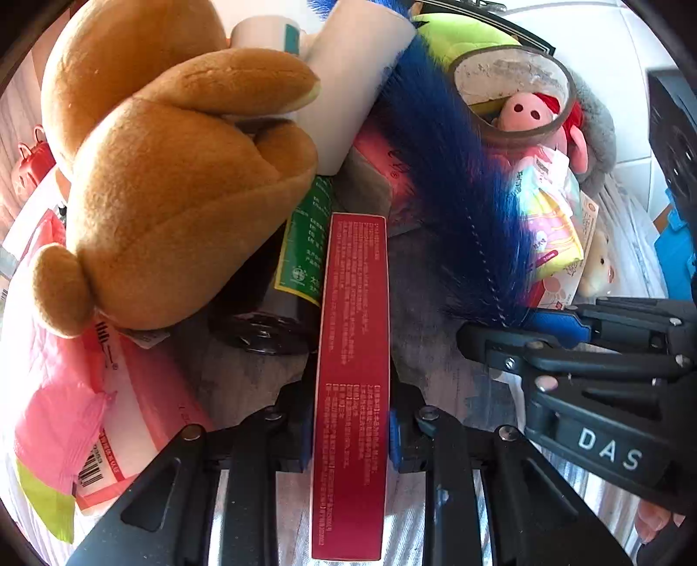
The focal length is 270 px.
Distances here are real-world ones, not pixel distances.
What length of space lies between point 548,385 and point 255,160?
0.398 ft

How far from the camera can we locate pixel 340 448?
80 millimetres

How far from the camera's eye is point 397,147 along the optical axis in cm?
12.2

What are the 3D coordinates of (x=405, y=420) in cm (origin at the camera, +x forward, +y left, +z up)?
(7.9, -1.9, -4.1)

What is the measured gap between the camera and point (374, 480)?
0.246ft

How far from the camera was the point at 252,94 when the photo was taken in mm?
54

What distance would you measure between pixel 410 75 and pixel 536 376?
145 mm

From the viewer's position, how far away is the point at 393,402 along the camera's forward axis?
0.290ft

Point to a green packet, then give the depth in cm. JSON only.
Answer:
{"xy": [304, 243], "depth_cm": 10.5}

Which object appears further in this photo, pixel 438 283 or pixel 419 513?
pixel 438 283

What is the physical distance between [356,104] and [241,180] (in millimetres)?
77

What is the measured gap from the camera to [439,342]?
0.429 feet

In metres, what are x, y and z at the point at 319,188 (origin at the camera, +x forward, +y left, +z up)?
(0.121, 0.013, 0.051)

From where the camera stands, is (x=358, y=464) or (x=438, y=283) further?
(x=438, y=283)

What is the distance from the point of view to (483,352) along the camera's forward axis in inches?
4.34

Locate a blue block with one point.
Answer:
(675, 252)

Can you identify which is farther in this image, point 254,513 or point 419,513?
point 419,513

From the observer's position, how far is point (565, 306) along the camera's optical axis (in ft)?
0.39

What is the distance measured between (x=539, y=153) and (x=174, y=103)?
0.519 ft
